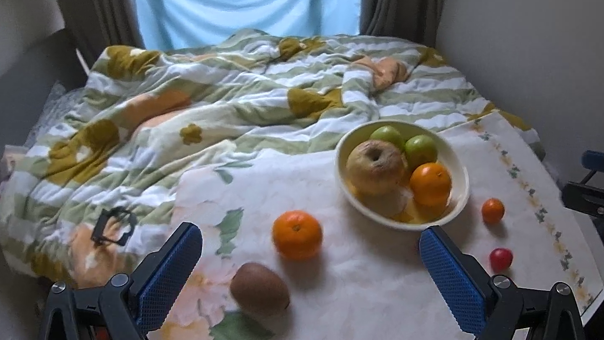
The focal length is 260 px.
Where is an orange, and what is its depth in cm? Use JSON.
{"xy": [296, 231], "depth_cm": 26.2}
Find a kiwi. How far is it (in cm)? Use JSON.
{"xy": [259, 291], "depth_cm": 22.0}
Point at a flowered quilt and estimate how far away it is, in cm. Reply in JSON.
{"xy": [154, 115], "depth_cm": 73.1}
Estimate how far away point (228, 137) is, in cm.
70.2
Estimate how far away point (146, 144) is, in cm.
63.9
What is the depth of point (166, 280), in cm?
7.3
